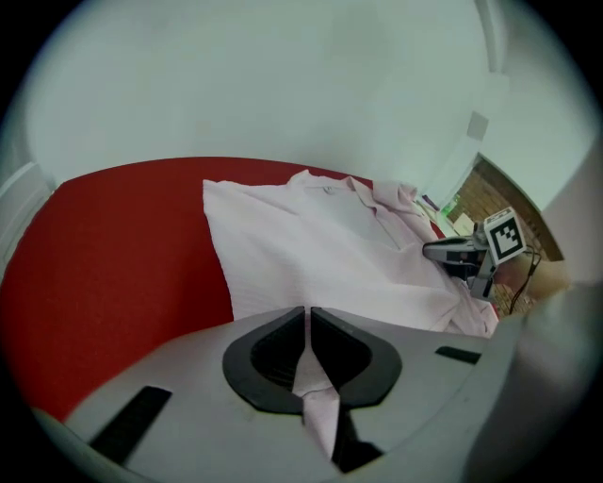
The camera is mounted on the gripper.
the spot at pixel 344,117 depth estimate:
0.318 metres
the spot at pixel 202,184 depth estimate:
0.180 metres
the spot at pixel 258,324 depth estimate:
0.077 metres
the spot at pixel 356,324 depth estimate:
0.077 metres
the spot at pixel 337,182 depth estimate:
0.346 metres
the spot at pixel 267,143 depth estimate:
0.298 metres
